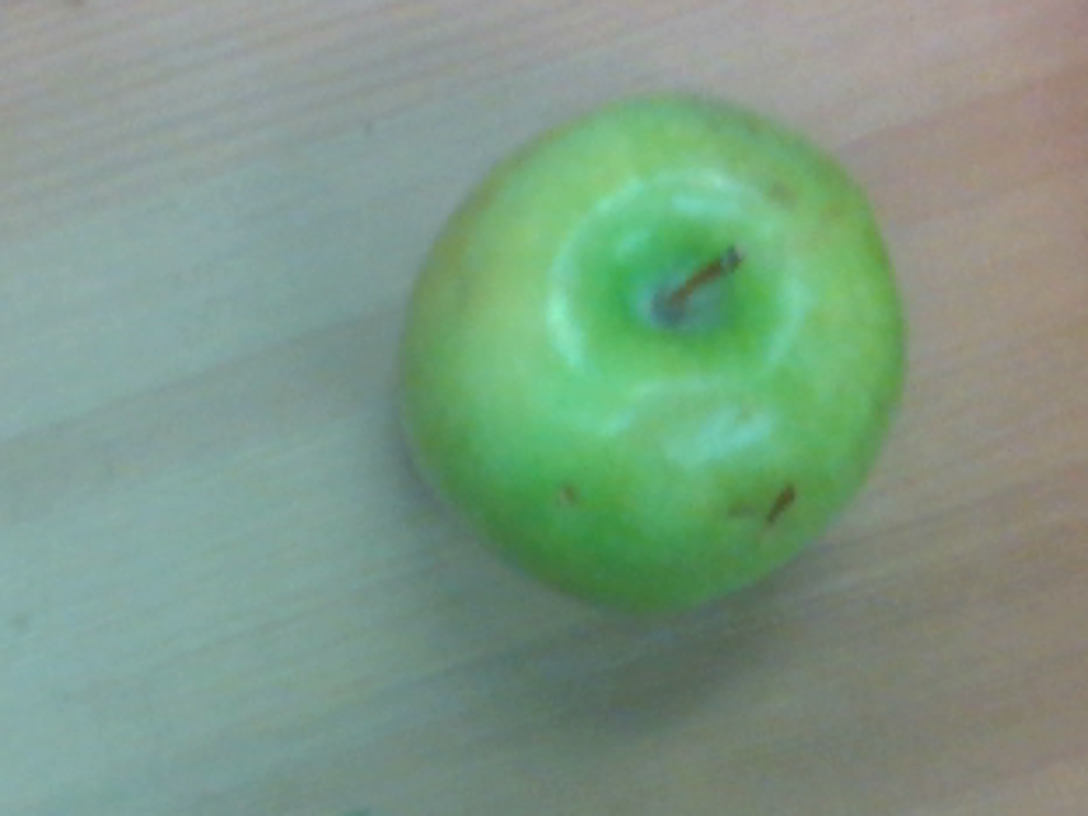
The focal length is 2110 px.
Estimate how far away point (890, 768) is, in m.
0.332
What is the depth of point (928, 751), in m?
0.332
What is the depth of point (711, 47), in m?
0.337
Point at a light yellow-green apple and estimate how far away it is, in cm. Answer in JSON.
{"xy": [655, 351], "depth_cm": 27.7}
